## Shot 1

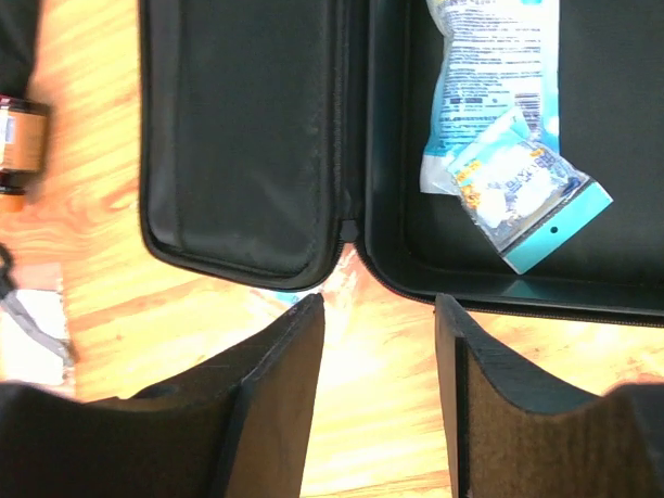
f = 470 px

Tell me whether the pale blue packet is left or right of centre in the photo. right
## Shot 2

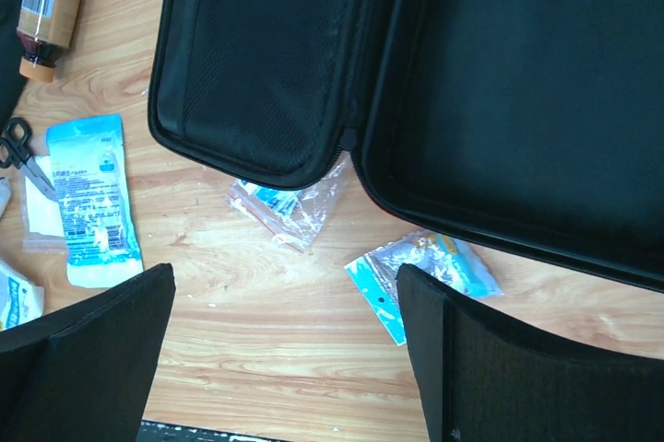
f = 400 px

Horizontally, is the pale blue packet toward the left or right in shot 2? left
